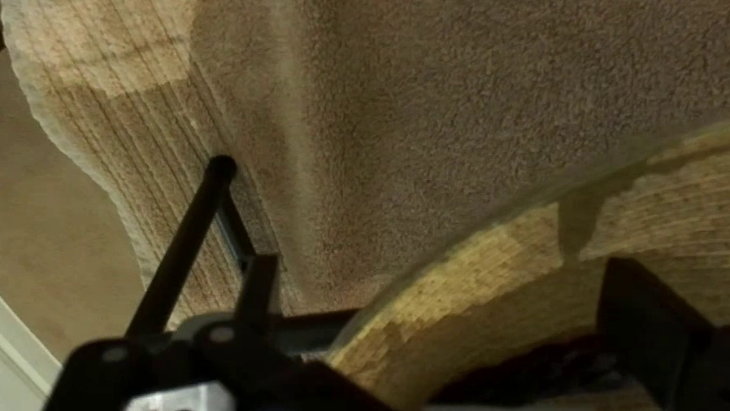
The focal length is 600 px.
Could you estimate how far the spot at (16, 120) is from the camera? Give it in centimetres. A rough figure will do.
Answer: 125cm from the camera.
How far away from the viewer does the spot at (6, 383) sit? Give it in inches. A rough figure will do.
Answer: The spot at (6, 383) sits about 61in away.
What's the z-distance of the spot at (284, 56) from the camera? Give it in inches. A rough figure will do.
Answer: Depth: 12in.
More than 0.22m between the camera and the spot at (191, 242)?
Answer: yes
